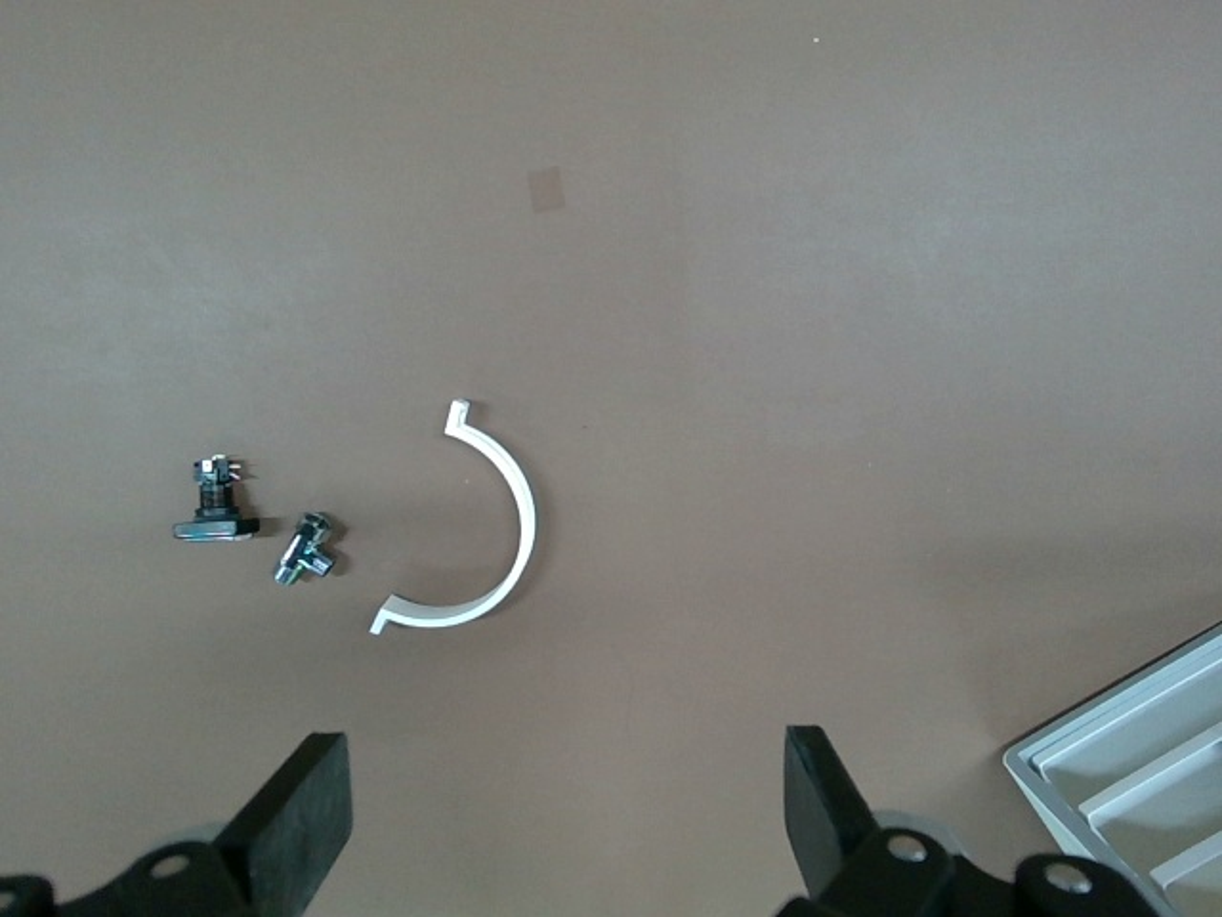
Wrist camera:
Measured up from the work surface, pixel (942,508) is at 0.000 m.
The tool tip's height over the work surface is 0.403 m.
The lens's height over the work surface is 0.554 m.
